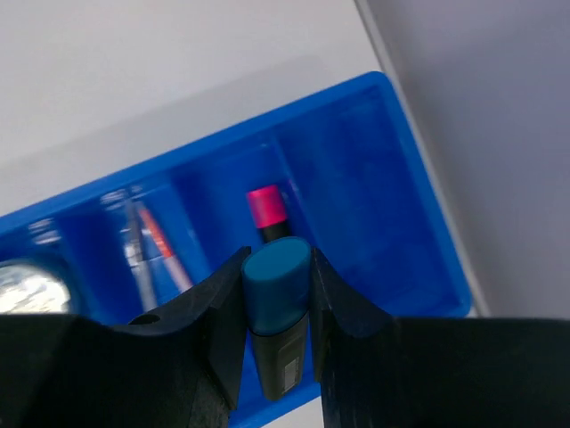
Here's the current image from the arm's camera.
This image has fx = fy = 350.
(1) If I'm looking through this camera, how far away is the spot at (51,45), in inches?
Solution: 11.2 inches
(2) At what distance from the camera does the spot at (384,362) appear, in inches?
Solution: 1.6 inches
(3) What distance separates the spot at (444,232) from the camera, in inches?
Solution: 10.2 inches
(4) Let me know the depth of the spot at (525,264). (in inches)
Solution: 13.1 inches
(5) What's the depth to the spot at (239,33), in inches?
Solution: 12.3 inches
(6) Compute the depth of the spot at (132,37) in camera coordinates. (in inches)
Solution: 11.6 inches
